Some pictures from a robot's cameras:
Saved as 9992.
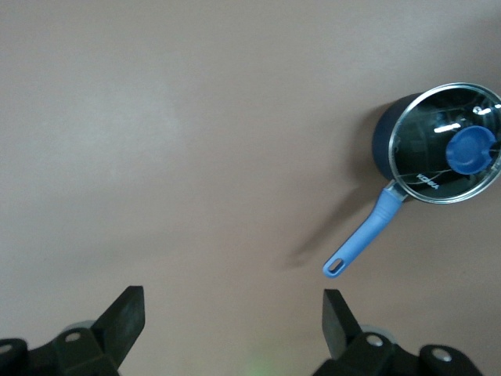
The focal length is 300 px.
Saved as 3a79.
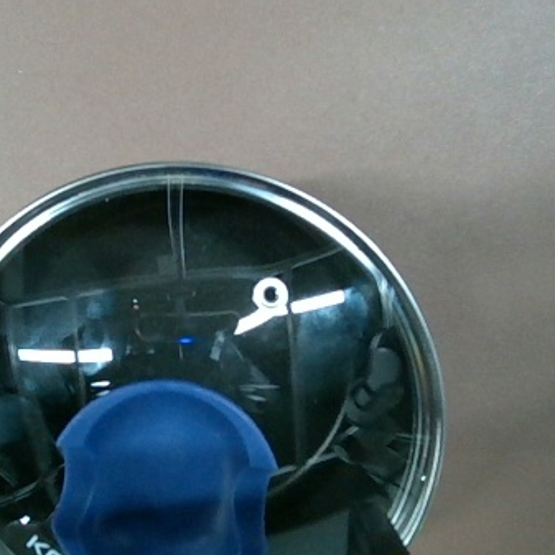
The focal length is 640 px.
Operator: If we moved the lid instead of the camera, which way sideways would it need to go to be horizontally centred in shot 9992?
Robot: left
